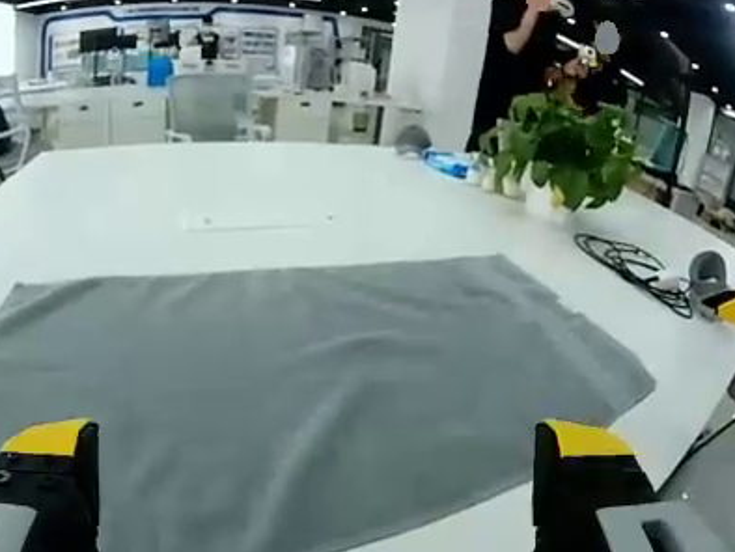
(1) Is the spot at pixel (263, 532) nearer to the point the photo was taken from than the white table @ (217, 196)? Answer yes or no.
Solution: Yes
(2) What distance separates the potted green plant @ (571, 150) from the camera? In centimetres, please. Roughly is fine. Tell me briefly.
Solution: I'd say 72cm.
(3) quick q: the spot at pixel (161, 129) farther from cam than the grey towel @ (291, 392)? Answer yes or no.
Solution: Yes
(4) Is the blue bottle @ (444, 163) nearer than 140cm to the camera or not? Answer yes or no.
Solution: Yes
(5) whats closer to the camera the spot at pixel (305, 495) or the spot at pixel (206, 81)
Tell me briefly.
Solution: The spot at pixel (305, 495) is nearer the lens.
